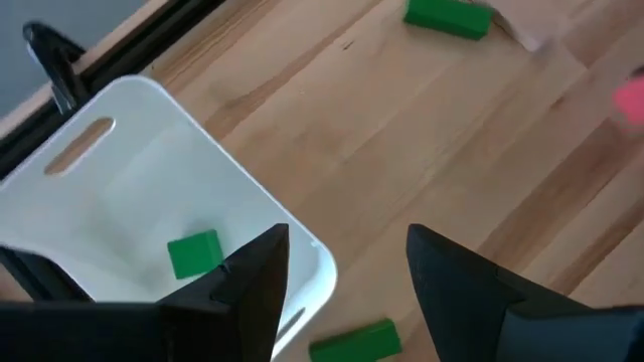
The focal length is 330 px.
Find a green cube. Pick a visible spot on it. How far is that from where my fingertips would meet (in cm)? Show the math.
Where the fingertips would meet: at (354, 240), depth ≈ 11.0 cm
Green cube: at (193, 254), depth ≈ 25.0 cm
Forward = object depth - fingertip depth = 25.0 - 11.0 = 14.0 cm
Right of the fingertips ≈ -11.1 cm
Down from the fingertips ≈ 3.6 cm
Straight-line distance = √(forward² + right² + down²) = √(14.0² + (-11.1)² + 3.6²) = 18.2 cm
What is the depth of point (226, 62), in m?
0.294
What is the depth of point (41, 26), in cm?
25.6
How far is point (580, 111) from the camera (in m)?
0.303
